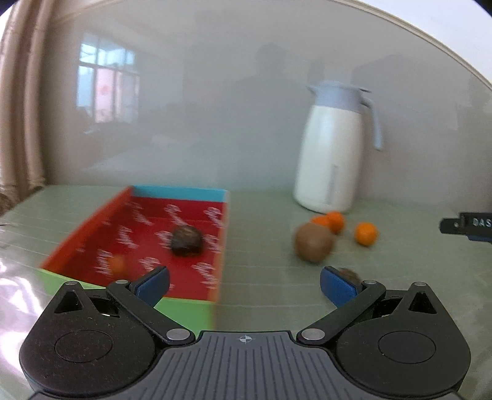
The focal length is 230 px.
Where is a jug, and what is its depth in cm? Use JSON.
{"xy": [330, 157], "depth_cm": 40.8}
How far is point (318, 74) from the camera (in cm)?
45.4
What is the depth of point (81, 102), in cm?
45.8
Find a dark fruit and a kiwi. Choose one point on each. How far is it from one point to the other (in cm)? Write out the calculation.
Dark fruit: pixel (187, 241), depth ~ 28.5 cm
Kiwi: pixel (313, 241), depth ~ 28.6 cm
Offset across the image ~ 16.1 cm
Depth offset = 28.6 - 28.5 = 0.1 cm
Distance = sqrt(offset across the image**2 + depth offset**2) = sqrt(16.1**2 + 0.1**2) = 16.1 cm
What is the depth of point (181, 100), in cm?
47.9
